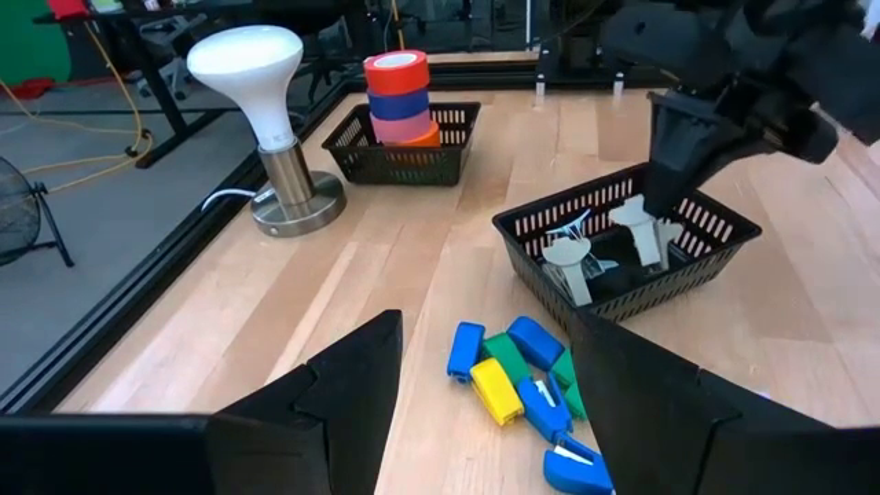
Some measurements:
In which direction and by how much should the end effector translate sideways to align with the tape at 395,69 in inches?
Approximately 2.3 inches to the left.
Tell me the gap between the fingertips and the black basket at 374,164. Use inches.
15.8 inches, roughly.
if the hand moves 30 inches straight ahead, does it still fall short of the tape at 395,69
no
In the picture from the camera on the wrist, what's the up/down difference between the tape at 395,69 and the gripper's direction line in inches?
You need 3.0 inches up.
